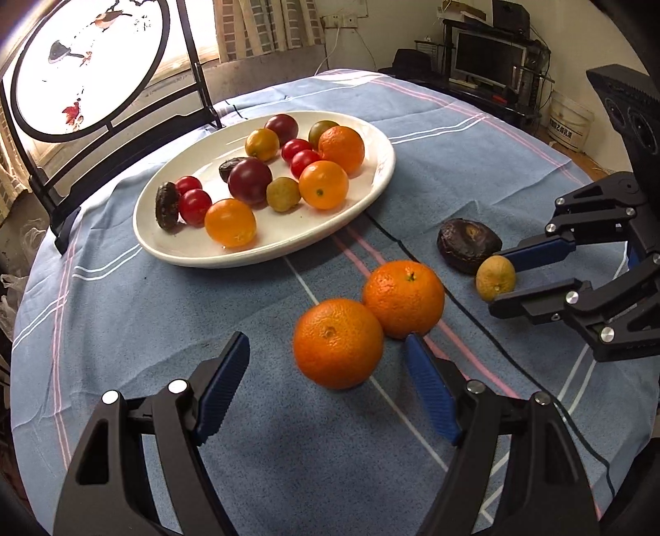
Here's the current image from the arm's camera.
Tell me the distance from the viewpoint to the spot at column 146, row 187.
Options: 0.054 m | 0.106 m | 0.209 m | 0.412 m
0.209 m
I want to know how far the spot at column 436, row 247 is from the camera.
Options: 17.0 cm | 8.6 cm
17.0 cm
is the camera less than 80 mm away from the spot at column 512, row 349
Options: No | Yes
No
